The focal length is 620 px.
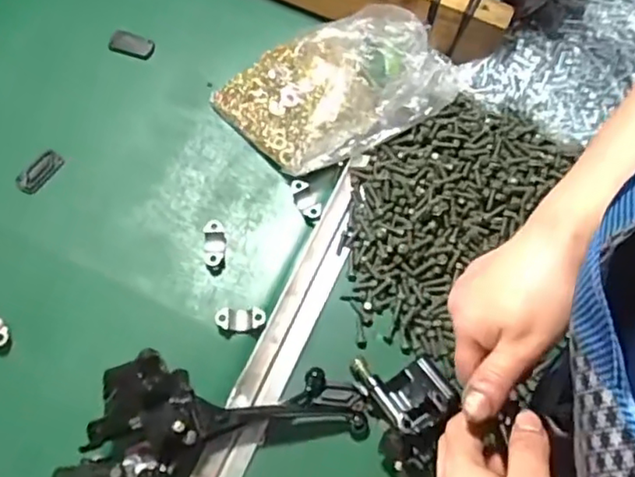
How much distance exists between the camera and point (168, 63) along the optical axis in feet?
2.19

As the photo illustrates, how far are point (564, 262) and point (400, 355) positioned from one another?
0.24 metres

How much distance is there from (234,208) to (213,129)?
0.306 ft

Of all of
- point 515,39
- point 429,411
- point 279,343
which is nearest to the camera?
point 429,411

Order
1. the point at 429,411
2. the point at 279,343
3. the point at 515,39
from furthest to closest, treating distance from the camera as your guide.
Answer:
1. the point at 515,39
2. the point at 279,343
3. the point at 429,411

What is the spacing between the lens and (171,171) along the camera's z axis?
2.063 feet

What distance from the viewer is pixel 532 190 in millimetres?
597

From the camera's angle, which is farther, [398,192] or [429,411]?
[398,192]

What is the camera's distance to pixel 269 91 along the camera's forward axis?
0.62 meters

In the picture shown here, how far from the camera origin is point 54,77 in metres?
0.67

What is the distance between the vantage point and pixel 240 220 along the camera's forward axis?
0.61m

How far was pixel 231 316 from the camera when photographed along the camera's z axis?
57.3cm

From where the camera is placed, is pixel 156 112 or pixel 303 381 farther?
pixel 156 112

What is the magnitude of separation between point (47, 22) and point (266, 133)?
30.0 centimetres

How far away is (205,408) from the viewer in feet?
1.69

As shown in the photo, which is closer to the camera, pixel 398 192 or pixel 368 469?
pixel 368 469

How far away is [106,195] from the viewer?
2.020ft

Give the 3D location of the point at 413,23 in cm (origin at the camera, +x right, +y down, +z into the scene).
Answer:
(9.2, -20.6, 57.0)

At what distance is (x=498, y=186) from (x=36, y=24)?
541 millimetres

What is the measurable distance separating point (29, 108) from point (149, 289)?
243 mm

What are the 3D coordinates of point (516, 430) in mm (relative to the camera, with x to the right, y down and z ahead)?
(110, 105, 349)

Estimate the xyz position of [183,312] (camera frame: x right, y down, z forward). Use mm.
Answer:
(-123, 66, 577)

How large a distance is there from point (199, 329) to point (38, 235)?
0.18 m
